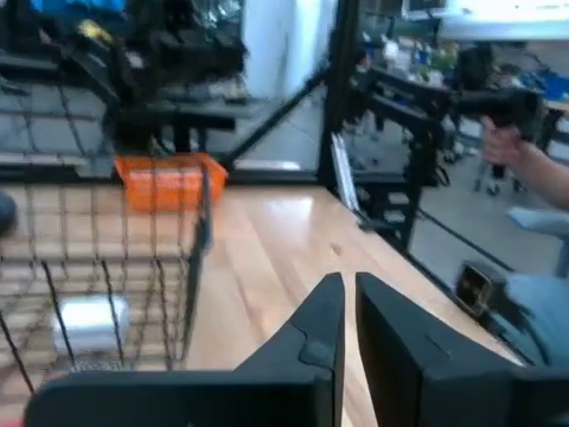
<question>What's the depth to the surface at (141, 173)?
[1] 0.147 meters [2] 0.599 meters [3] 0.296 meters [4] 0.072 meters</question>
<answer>2</answer>
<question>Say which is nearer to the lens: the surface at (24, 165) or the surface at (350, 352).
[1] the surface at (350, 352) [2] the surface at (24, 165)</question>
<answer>1</answer>
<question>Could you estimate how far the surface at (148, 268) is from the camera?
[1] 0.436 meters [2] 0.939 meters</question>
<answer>1</answer>
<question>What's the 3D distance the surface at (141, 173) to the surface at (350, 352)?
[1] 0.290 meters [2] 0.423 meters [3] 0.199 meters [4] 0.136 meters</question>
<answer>2</answer>
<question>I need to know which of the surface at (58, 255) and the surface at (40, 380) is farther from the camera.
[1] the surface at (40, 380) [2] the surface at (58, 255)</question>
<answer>2</answer>
